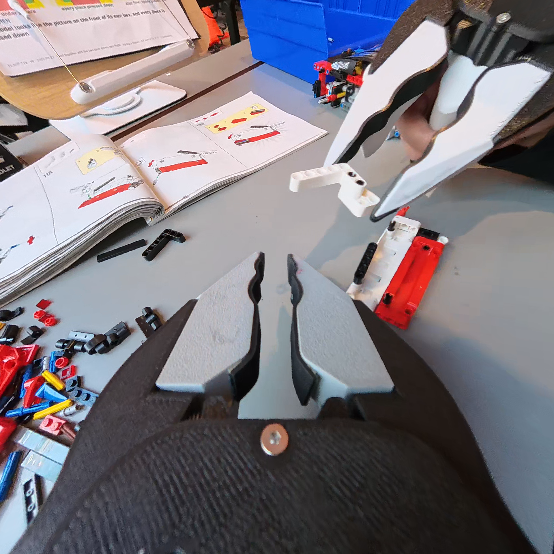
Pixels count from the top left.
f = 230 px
### Checking: how far is the surface at [212, 318] from my camera right now? Tell me briefly.
It's about 85 mm away.

### Where along the depth axis is the surface at [61, 46], counting from the camera? Tell me briefly.
The depth is 289 mm.

### Distance of the surface at [282, 361] relative to the surface at [237, 192]? Tell me briefly.
They're about 202 mm apart.

### does the surface at [542, 252] exceed 500 mm in distance from the camera
(yes/no)
no

### Tell me which of the surface at [282, 361] and the surface at [371, 185] is more distant from the lens. Tell me briefly.
The surface at [371, 185].

### For this image, determine the depth of the surface at [237, 192]. Tell me briefly.
The camera is 277 mm from the surface at [237, 192].

### What's the depth of the surface at [156, 106] in this frame? Tell me briefly.
That's 432 mm.

